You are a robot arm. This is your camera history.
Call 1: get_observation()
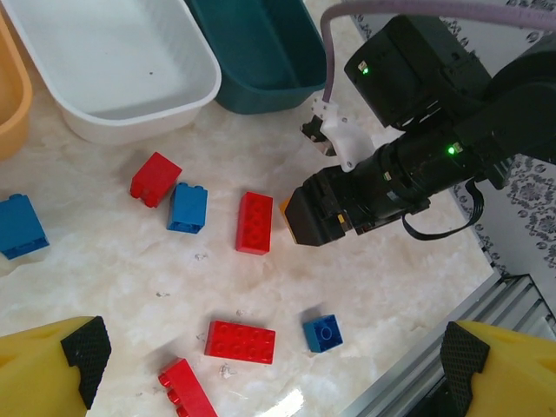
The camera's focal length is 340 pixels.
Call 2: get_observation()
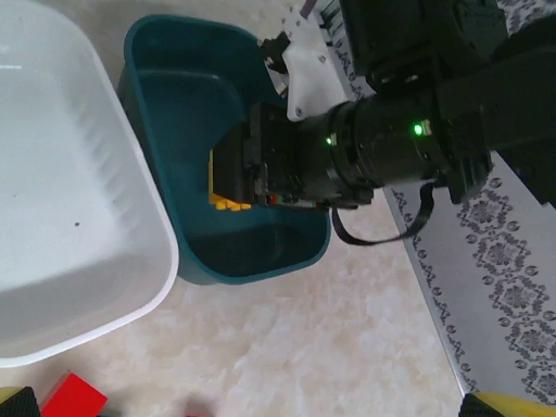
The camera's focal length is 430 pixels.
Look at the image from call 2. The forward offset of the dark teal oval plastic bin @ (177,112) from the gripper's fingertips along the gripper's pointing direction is 375 mm.
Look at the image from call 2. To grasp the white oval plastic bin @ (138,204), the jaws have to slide left.
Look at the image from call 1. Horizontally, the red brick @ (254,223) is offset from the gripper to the left.
